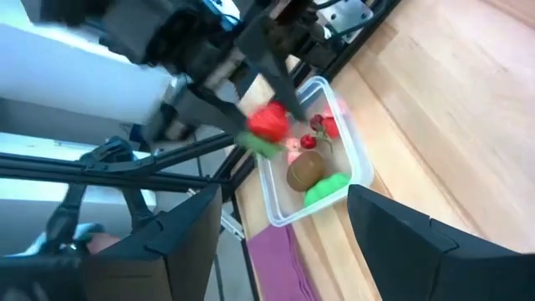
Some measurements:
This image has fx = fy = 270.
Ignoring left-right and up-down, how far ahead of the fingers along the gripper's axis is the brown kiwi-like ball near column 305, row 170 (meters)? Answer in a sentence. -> In the gripper's forward direction, the gap from the tips to the brown kiwi-like ball near column 305, row 170 measures 0.26 meters.
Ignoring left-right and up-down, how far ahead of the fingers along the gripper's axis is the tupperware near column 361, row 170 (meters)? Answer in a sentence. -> In the gripper's forward direction, the gap from the tips to the tupperware near column 361, row 170 measures 0.17 meters.
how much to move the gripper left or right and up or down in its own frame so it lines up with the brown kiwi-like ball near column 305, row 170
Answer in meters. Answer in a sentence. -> Move the gripper 0.05 meters to the right and 0.11 meters down.
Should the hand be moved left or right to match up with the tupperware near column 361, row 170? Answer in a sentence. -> For alignment with the tupperware near column 361, row 170, the direction of travel is right.
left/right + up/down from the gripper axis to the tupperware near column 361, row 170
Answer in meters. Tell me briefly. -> Go 0.09 meters to the right and 0.07 meters down.
